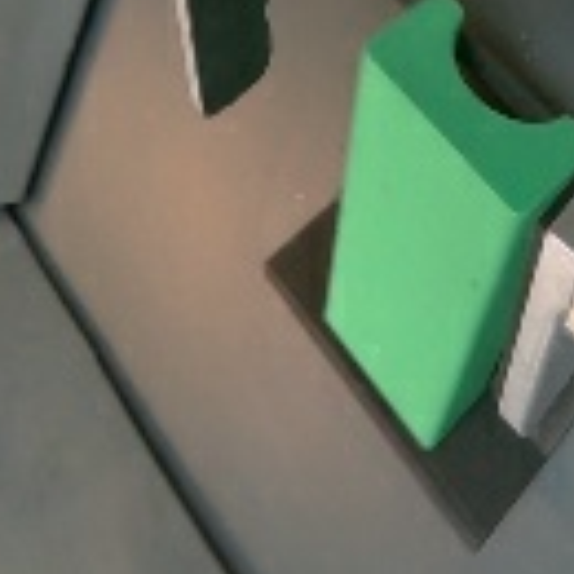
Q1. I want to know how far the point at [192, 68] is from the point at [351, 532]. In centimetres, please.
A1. roughly 20.1 cm

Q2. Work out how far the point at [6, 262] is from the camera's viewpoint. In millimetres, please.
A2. Approximately 421 mm.

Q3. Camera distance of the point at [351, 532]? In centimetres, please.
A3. Roughly 31.1 cm.

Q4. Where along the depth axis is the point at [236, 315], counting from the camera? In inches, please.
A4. The depth is 13.5 in.

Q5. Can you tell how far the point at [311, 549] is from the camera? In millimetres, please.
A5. The camera is 324 mm from the point at [311, 549].

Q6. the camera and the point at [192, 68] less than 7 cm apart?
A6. nope

